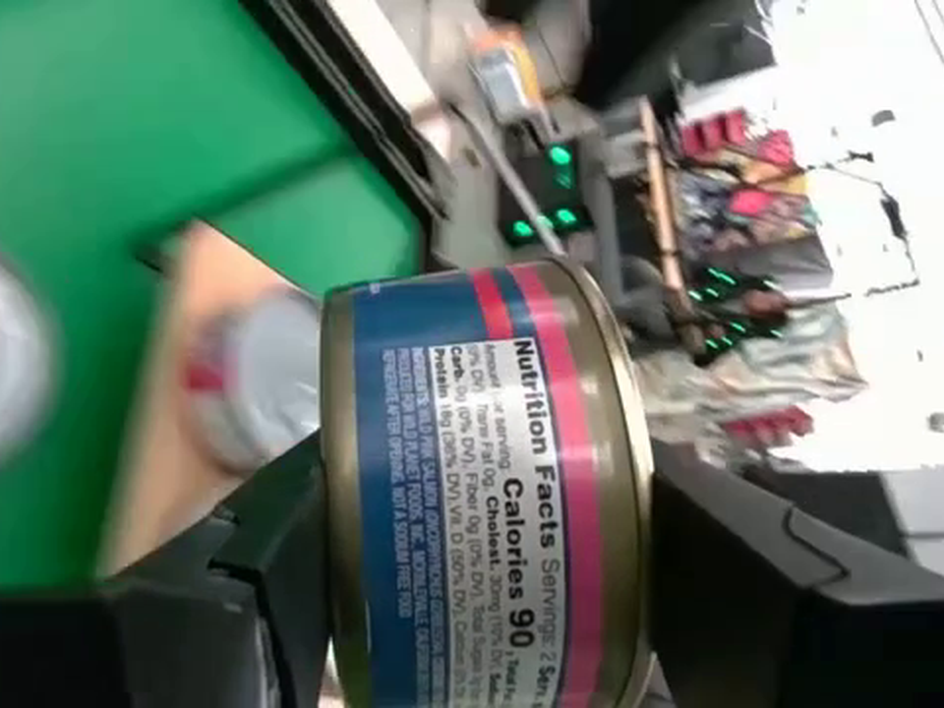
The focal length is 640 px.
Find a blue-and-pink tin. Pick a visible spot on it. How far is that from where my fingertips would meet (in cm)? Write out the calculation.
Where the fingertips would meet: at (470, 459), depth ≈ 10.9 cm
Blue-and-pink tin: at (490, 494), depth ≈ 8.5 cm
Forward = object depth − fingertip depth = 8.5 − 10.9 = -2.4 cm
Right of the fingertips ≈ 0.0 cm
Down from the fingertips ≈ 0.1 cm
Distance = √(forward² + right² + down²) = √((-2.4)² + 0.0² + 0.1²) = 2.4 cm
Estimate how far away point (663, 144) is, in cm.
330.3
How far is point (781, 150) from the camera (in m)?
3.522
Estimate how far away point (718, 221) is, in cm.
340.5
